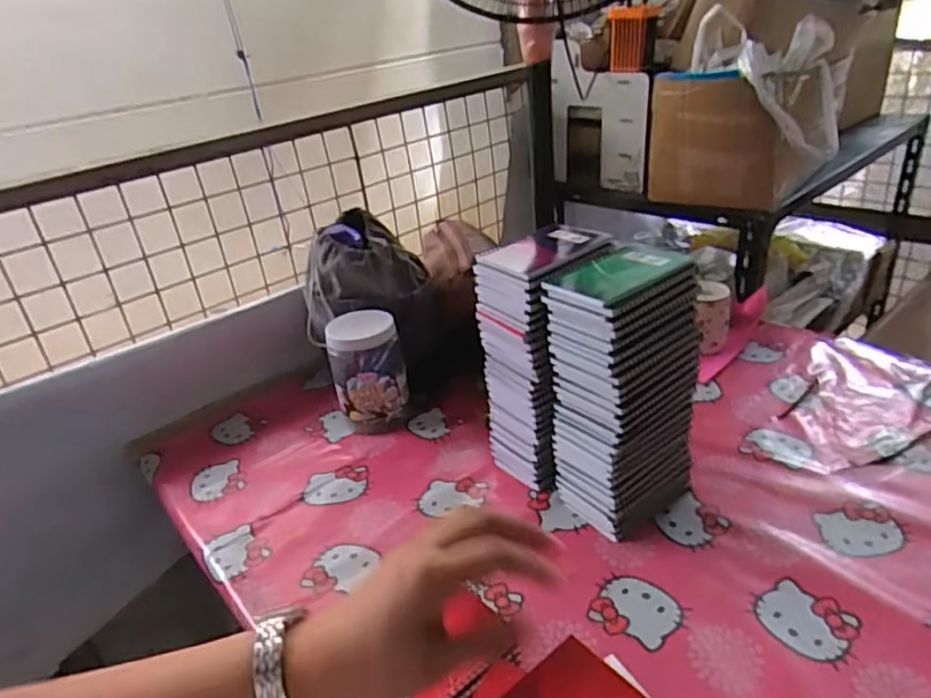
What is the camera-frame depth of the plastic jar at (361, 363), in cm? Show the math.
Opposite edges: (354, 311), (382, 431)
True size across the line of sight ≈ 18.0 cm
Size in pixels = √((382 - 354)² + (431 - 311)²) = 123 px
Focal length ≈ 640 px
Distance = focal length · true size / size in pixels = 640 · 18.0 / 123 = 93.7 cm
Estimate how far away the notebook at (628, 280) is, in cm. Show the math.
Opposite edges: (542, 288), (695, 265)
True size across the line of sight ≈ 15.4 cm
Size in pixels = √((695 - 542)² + (288 - 265)²) = 155 px
Distance = focal length · true size / size in pixels = 640 · 15.4 / 155 = 63.6 cm
